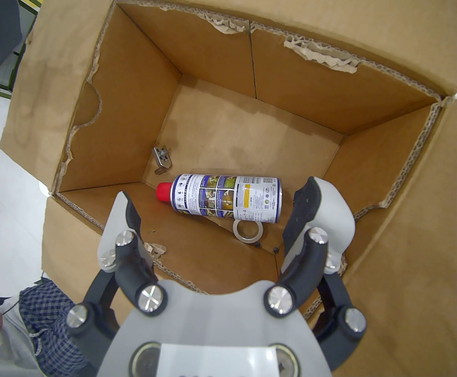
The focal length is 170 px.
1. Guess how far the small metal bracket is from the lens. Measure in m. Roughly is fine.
0.30m
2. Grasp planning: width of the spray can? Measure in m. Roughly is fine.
0.06m
